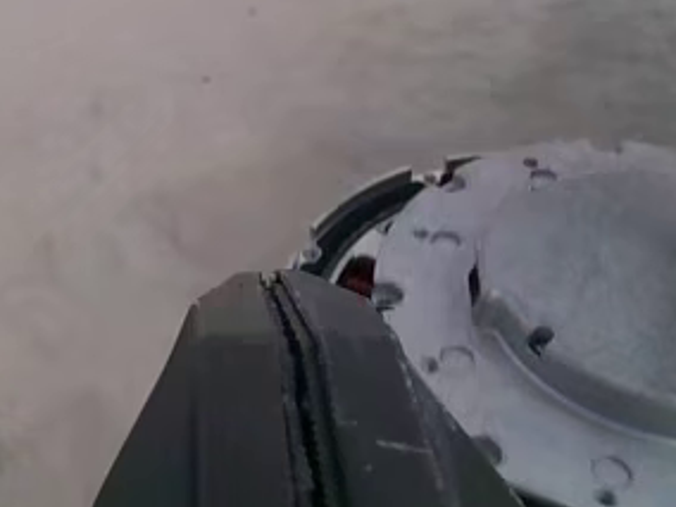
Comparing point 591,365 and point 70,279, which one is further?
point 70,279

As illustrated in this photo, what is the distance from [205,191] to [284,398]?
6.23 inches

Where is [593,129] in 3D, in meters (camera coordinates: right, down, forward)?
(0.061, -0.031, 0.243)

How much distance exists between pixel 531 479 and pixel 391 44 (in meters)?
0.180

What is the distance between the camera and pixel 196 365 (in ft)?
0.244

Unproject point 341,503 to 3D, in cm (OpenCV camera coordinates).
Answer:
(0.0, 1.6, 6.2)

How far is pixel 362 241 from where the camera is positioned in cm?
15.7

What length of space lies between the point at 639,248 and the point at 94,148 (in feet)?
0.472

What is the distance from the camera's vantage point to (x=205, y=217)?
21.7 cm

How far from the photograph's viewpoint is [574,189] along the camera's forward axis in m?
0.150

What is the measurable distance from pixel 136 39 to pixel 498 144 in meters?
0.113

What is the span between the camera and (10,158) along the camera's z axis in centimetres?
23.3

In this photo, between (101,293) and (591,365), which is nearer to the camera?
(591,365)

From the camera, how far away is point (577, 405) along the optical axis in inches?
4.99

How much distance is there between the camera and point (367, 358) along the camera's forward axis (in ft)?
0.256

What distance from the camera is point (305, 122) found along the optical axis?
0.246 meters

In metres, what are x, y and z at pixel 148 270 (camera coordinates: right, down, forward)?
(-0.042, 0.004, 0.204)

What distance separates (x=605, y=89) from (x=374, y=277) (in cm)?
13.9

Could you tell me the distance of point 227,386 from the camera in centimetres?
7.1

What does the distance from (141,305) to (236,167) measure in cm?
5.0
